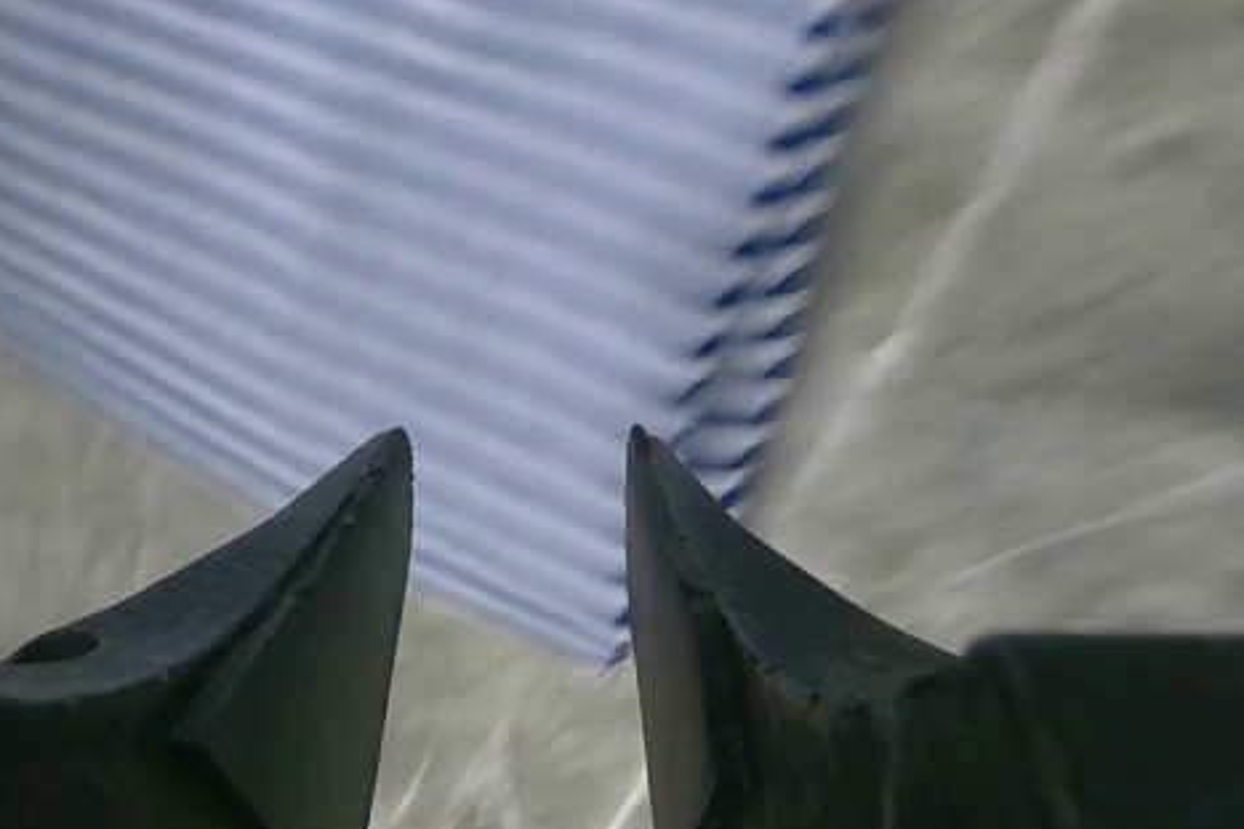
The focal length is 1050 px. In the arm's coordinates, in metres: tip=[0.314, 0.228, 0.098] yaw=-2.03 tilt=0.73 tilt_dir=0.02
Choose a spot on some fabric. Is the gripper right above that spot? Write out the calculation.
Fabric: at (414, 54)
Spot straight below the gripper: (690, 323)
Gap right in the image ≈ -0.068 m
Gap up in the image ≈ 0.058 m
Image right, in the arm's axes = (cos(yaw), sin(yaw)) = (cos(-2.03), sin(-2.03)) = (-0.443, -0.896)
Image up, in the arm's axes = (-sin(yaw), cos(yaw)) = (0.896, -0.443)
Move = gap right * image right + gap up * image up = -0.068 * (-0.443, -0.896) + 0.058 * (0.896, -0.443) = (0.082, 0.035) m
Goal = tip + move = (0.314, 0.228) + (0.082, 0.035) = (0.396, 0.263) m
Distance to move = sqrt(0.082^2 + 0.035^2) = 0.089 m
Lined up (within 0.02 m)? 0.089 >= 0.02, so no
